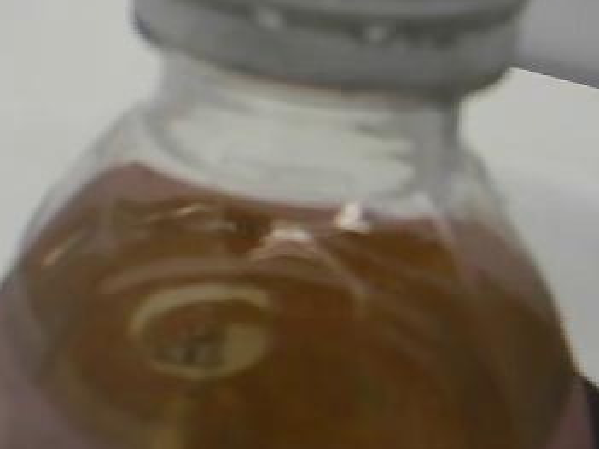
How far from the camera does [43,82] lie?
0.49 metres

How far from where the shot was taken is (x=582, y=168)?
1.645ft

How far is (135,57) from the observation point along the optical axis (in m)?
0.54

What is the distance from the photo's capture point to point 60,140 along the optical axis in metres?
0.44

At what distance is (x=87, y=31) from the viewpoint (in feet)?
1.87

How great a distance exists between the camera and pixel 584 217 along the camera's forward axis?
17.88 inches

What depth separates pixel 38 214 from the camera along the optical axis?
373 millimetres

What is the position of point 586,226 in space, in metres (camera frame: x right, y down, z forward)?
(0.145, 0.000, 0.446)

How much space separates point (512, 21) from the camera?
631 millimetres

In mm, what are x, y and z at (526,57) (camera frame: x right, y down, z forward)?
(171, -127, 643)

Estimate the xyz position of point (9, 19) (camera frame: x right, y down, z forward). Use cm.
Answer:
(-20.3, -14.3, 56.6)

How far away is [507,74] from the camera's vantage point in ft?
2.01
